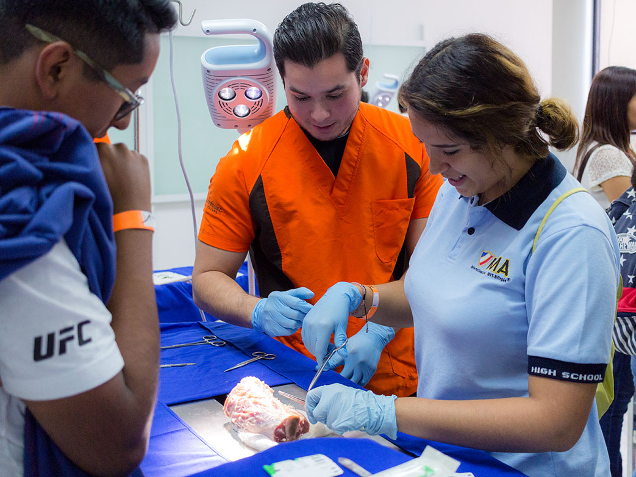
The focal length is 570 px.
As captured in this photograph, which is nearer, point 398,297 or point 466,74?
point 466,74

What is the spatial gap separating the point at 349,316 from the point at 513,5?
4.93 metres

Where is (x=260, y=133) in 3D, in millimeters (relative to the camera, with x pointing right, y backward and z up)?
(-190, -1878, 349)

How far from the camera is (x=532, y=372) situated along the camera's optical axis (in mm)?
1032

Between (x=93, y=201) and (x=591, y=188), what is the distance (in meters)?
2.88

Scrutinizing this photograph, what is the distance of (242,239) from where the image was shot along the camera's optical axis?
1.82m

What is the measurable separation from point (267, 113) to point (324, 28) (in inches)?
20.5

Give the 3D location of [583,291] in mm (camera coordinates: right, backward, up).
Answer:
(465, -1003, -93)

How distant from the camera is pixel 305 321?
4.68 ft

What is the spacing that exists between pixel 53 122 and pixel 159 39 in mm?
260

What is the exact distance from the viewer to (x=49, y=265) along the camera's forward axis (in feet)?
1.96

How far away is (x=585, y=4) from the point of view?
4.86 meters

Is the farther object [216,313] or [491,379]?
[216,313]

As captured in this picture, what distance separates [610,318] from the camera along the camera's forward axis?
1.03m

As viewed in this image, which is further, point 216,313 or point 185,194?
point 185,194

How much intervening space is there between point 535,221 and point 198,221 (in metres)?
3.76

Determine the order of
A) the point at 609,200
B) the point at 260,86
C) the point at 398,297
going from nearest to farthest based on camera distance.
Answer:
the point at 398,297 → the point at 260,86 → the point at 609,200

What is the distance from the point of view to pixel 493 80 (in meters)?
1.11

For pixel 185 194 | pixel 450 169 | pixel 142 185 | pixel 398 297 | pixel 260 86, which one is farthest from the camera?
pixel 185 194

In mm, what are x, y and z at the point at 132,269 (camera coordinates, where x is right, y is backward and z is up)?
(-243, -739, -41)

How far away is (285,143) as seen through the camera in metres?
1.82

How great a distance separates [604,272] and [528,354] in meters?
0.20

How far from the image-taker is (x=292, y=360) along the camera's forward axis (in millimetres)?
1600
